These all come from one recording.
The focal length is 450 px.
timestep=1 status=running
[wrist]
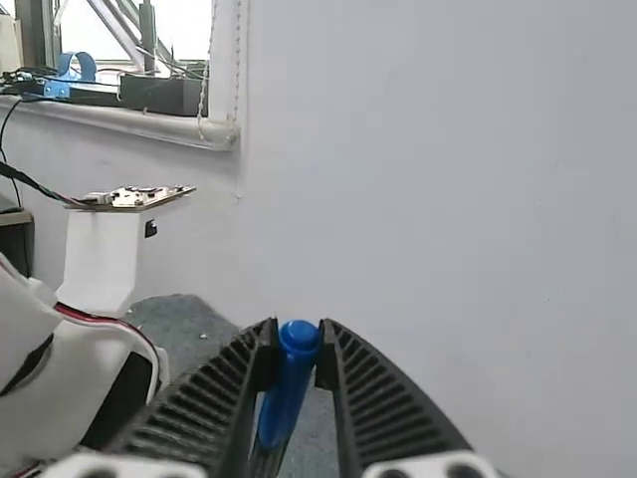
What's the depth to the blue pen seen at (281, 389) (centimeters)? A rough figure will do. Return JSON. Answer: {"estimate_cm": 13}
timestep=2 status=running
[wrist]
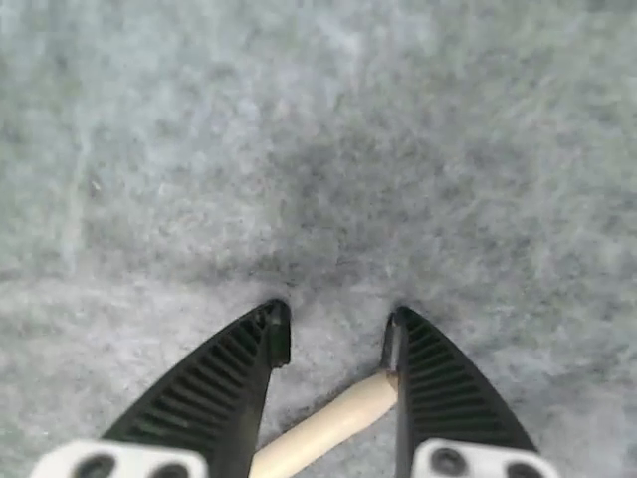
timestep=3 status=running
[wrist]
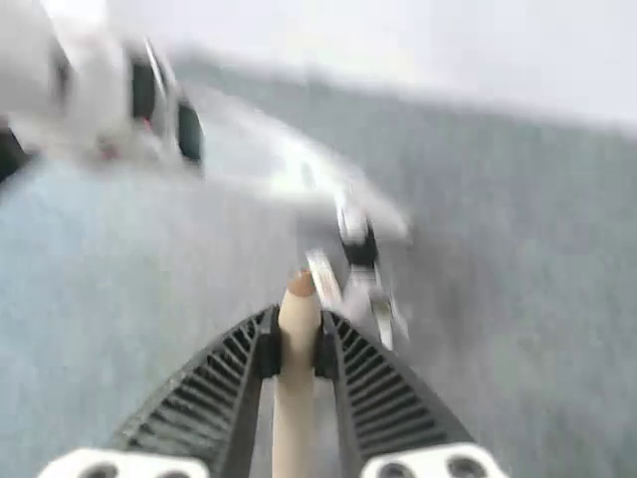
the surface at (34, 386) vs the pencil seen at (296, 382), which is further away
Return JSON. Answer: {"estimate": "surface at (34, 386)"}
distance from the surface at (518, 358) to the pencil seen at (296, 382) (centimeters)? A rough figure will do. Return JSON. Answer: {"estimate_cm": 25}
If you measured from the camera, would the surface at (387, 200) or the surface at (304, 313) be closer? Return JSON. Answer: {"estimate": "surface at (304, 313)"}
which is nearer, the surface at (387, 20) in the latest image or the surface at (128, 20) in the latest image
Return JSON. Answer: {"estimate": "surface at (387, 20) in the latest image"}
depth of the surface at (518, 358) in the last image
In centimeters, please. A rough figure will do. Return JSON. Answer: {"estimate_cm": 32}
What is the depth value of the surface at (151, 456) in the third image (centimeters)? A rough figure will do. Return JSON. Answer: {"estimate_cm": 7}
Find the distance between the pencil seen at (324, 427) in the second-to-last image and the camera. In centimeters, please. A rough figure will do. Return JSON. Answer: {"estimate_cm": 13}
